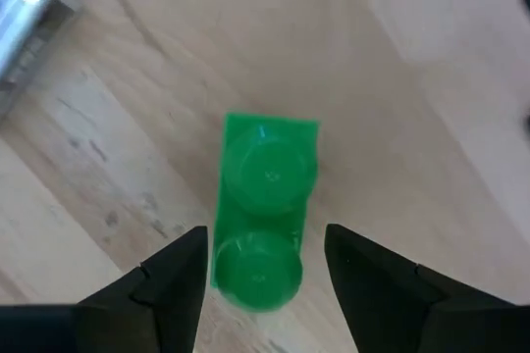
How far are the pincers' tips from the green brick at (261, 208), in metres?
0.018 m away.
